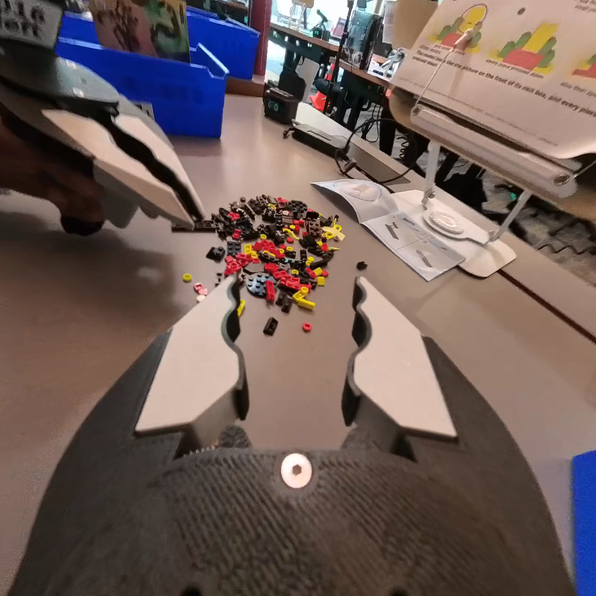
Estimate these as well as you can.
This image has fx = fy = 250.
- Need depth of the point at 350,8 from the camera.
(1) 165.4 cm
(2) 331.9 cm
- 1
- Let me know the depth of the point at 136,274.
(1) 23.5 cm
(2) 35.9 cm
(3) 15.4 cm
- 1
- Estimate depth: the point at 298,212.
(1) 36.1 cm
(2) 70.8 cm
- 1
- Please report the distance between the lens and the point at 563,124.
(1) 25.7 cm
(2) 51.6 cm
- 1
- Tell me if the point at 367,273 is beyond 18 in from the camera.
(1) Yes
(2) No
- 2
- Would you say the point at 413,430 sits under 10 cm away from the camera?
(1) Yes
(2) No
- 1
